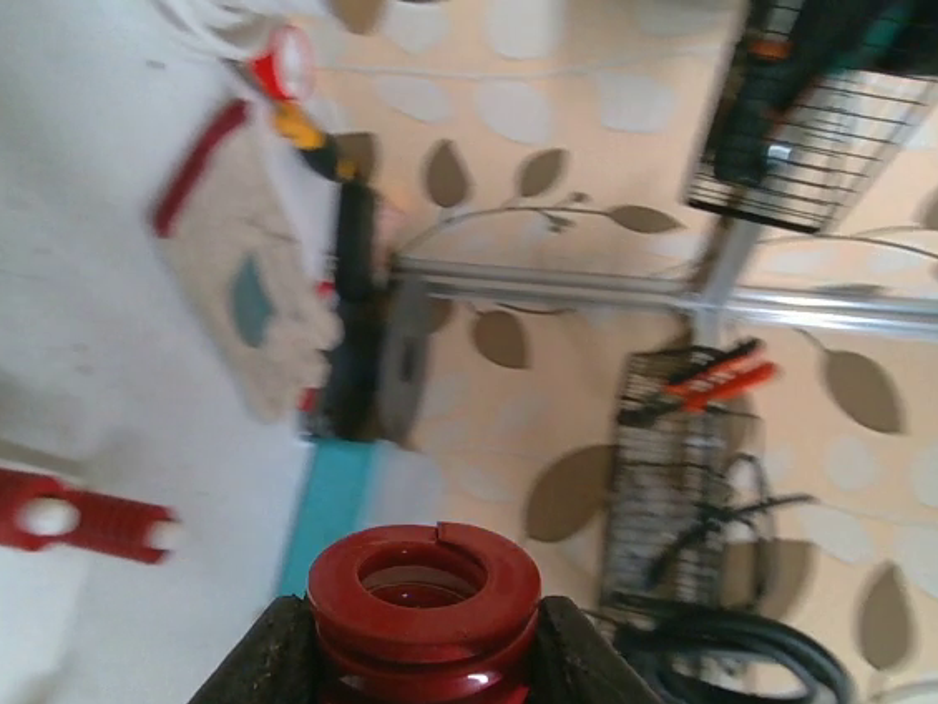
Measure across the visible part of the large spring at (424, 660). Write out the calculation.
True size ≈ 2.5 cm
Opposite edges: (324, 660), (527, 660)
Size in pixels = 527 − 324 = 203 px
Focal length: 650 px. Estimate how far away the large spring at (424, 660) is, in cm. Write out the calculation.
Depth = focal length × true size ÷ size in pixels = 650 × 2.5 ÷ 203 = 8.0 cm
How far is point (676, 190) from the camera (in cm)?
66.5
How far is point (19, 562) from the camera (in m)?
0.304
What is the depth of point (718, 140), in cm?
38.2
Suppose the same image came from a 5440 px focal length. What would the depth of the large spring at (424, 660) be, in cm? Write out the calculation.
Depth = focal length × true size ÷ size in pixels = 5440 × 2.5 ÷ 203 = 67.0 cm
